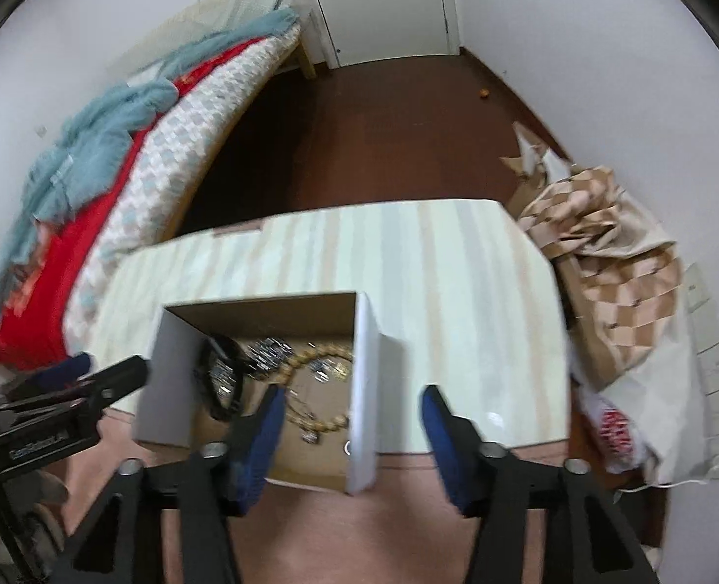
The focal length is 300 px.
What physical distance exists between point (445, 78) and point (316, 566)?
1.97 meters

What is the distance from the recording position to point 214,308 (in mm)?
218

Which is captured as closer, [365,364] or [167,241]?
[365,364]

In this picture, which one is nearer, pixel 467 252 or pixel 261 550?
pixel 261 550

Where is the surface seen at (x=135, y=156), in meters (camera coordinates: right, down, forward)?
(-0.530, -0.340, 0.522)

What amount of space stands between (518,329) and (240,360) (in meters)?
0.23

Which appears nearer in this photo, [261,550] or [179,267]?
[261,550]

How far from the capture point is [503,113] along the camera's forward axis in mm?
1112

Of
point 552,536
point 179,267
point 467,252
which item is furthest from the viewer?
point 179,267

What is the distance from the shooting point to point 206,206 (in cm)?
114.0

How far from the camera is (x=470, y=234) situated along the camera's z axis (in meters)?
0.27

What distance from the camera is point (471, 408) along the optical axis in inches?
7.88

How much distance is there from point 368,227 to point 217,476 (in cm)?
26.8

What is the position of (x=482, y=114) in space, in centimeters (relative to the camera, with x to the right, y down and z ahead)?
(55.7, -81.4, 112.4)

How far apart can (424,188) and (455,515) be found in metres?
0.93

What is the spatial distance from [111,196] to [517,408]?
0.75m

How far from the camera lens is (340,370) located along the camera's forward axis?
235 millimetres

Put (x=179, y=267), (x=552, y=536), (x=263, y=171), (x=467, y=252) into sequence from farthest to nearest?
(x=263, y=171), (x=179, y=267), (x=467, y=252), (x=552, y=536)

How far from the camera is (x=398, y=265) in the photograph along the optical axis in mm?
273

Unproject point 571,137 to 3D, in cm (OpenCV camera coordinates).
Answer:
(73.0, -54.8, 75.3)

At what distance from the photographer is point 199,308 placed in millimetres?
220

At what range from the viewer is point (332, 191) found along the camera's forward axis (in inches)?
39.73

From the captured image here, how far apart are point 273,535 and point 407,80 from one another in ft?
6.27
